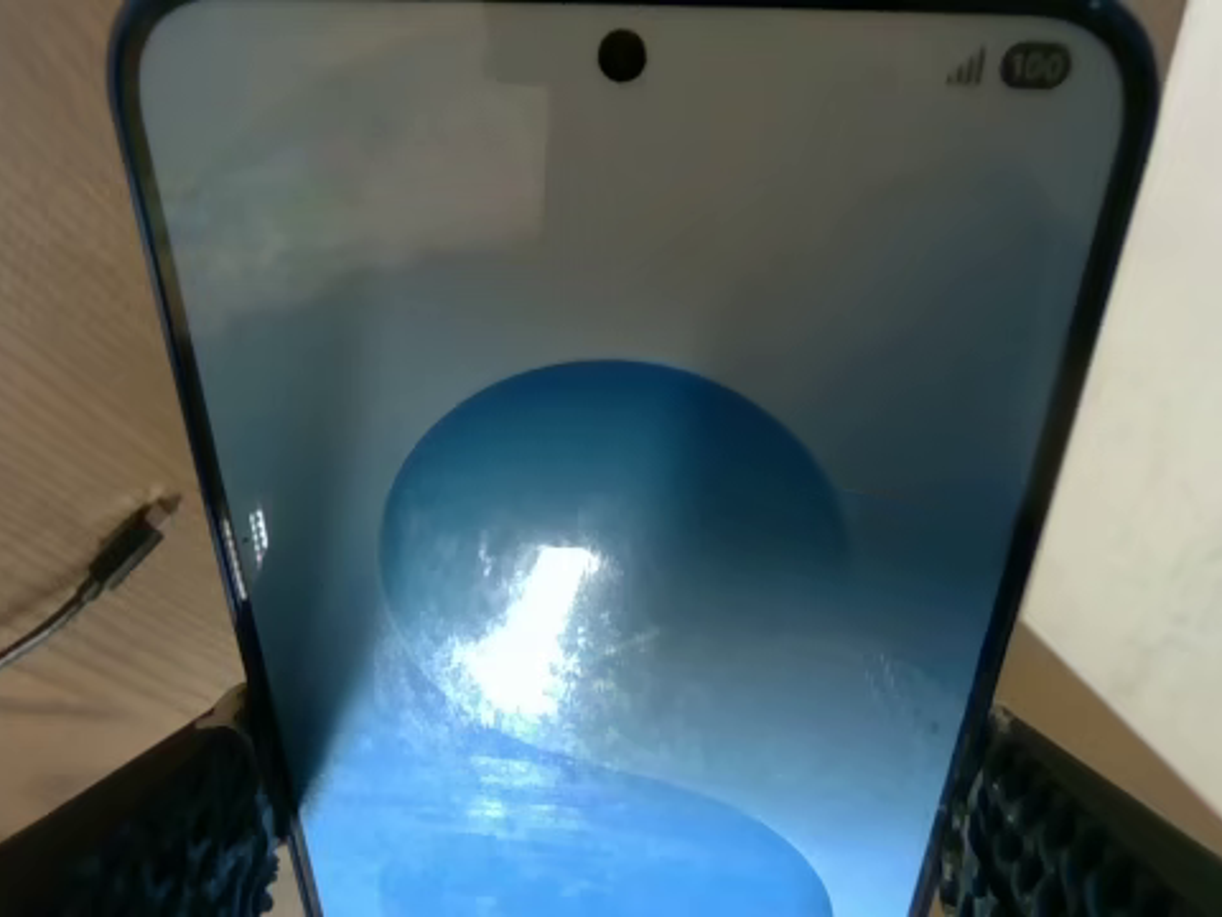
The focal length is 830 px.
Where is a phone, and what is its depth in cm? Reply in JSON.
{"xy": [632, 276], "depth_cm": 6.8}
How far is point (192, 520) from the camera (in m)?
0.281
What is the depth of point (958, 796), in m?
0.091
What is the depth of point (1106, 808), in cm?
7.2
